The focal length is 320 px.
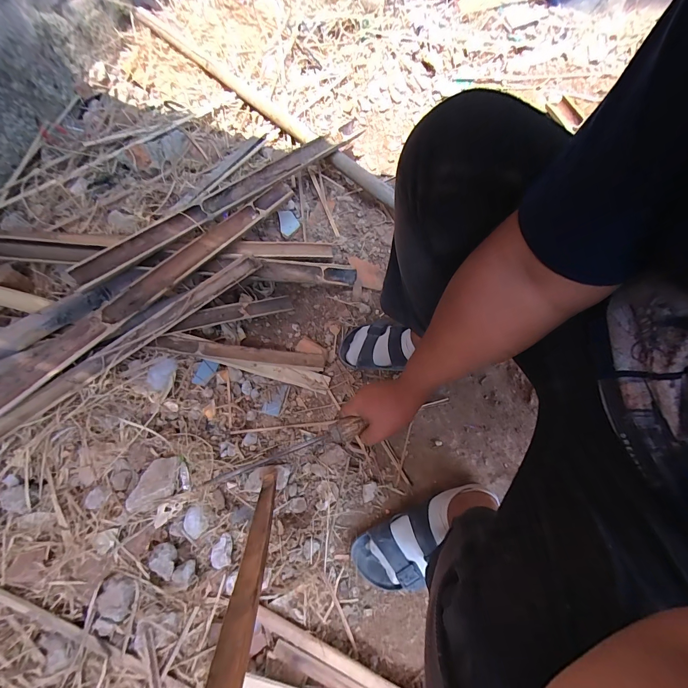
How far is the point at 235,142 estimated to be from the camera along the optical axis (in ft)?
3.31

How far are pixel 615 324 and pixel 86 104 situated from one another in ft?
5.32

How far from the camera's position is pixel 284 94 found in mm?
1070

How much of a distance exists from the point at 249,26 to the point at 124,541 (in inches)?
65.68

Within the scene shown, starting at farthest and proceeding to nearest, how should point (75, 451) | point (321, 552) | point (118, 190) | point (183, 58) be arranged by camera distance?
point (183, 58) > point (118, 190) > point (75, 451) > point (321, 552)

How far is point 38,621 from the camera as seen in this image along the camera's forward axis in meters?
0.55

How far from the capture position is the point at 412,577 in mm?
527

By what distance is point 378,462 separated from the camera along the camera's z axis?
25.28 inches

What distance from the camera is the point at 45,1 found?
101.9 centimetres

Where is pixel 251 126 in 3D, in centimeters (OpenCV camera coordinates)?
(-29.6, -69.4, 102.7)

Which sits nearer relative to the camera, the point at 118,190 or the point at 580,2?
the point at 118,190

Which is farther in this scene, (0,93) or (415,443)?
(0,93)

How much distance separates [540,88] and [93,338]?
1.57 m

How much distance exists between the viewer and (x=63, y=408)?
2.063 feet

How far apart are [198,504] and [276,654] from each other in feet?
0.89

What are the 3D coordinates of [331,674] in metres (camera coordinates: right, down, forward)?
(-0.020, 0.521, 0.506)

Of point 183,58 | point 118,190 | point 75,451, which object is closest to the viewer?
point 75,451

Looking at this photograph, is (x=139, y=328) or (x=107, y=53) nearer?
(x=139, y=328)

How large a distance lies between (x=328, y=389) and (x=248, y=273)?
0.31 m

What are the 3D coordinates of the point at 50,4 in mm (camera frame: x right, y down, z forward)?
(-942, -1089, 1031)

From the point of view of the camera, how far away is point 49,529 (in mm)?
597

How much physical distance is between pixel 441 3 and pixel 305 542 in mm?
2003

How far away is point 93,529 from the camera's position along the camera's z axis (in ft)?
1.90
